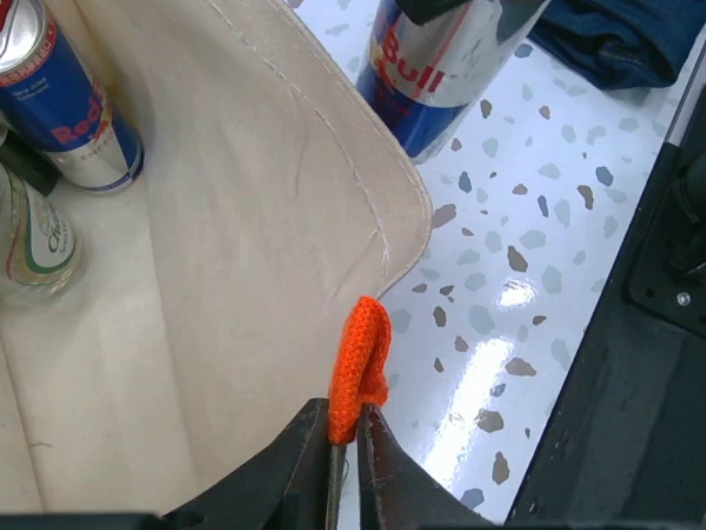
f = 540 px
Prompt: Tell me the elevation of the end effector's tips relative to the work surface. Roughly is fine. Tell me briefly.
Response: The fingertips are 20 centimeters off the work surface.

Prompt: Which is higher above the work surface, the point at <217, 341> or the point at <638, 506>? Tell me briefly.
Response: Of the point at <217, 341> and the point at <638, 506>, the point at <217, 341> is higher.

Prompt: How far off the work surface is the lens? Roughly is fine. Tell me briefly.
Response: The lens's height over the work surface is 35 centimeters.

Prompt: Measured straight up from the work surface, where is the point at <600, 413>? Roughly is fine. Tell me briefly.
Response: The point at <600, 413> is 0 centimeters above the work surface.

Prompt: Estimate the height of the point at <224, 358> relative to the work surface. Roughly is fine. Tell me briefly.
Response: Relative to the work surface, the height of the point at <224, 358> is 6 centimeters.

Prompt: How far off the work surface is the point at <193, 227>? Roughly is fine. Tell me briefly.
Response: Measured up from the work surface, the point at <193, 227> is at 6 centimeters.

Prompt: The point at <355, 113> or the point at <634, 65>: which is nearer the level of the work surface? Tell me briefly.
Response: Of the point at <355, 113> and the point at <634, 65>, the point at <634, 65> is lower.

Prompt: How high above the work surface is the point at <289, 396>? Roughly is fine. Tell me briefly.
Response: The point at <289, 396> is 10 centimeters above the work surface.

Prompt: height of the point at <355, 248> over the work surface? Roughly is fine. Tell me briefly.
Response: The point at <355, 248> is 17 centimeters above the work surface.

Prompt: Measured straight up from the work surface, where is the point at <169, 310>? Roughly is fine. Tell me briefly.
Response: Relative to the work surface, the height of the point at <169, 310> is 2 centimeters.

